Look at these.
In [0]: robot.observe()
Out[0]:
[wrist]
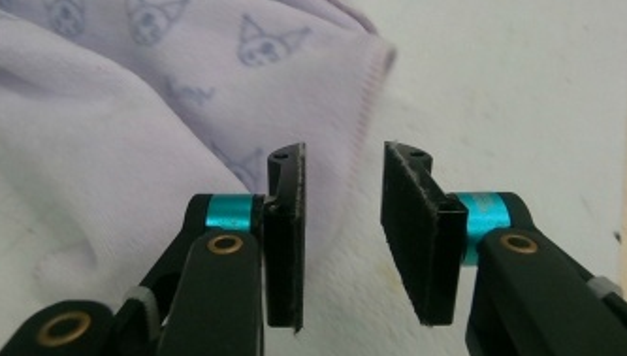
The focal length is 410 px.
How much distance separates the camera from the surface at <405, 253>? ~90 mm
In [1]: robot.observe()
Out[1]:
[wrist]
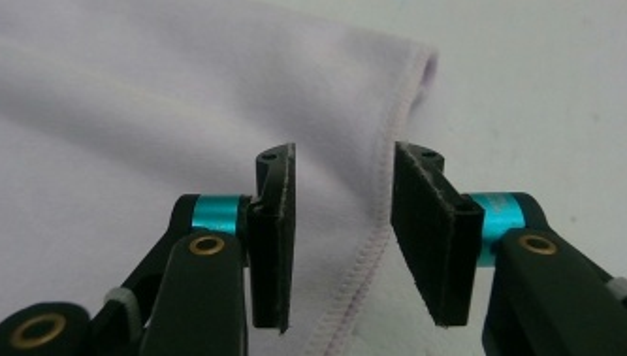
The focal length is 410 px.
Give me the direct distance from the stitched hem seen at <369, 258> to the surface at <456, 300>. ~72 mm
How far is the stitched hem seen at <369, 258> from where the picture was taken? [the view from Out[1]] ~149 mm
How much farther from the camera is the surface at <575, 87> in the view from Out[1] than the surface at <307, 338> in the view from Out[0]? 56 mm
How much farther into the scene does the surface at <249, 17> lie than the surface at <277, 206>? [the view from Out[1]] ~127 mm
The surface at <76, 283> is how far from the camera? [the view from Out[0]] ~127 mm
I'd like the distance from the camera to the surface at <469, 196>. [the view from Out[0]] ~83 mm
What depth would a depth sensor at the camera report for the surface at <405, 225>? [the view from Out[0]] ~90 mm
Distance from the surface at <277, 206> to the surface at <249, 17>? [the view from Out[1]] ~156 mm
